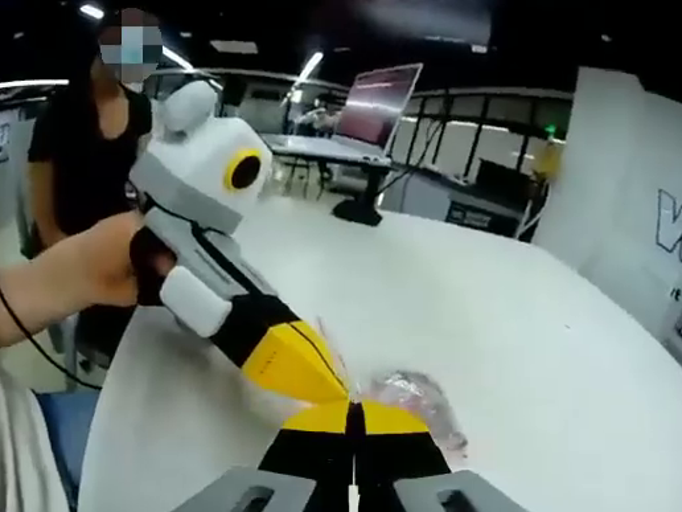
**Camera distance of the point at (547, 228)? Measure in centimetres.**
Its depth is about 199.3cm.

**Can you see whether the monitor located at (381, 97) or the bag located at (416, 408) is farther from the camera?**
Farther: the monitor

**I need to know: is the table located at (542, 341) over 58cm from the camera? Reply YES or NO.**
NO.

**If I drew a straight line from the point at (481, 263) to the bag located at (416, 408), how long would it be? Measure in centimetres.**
They're about 42.2cm apart.

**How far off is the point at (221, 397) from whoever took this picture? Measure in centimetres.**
15.6cm from the camera.

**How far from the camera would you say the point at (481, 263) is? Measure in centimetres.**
About 51.8cm from the camera.

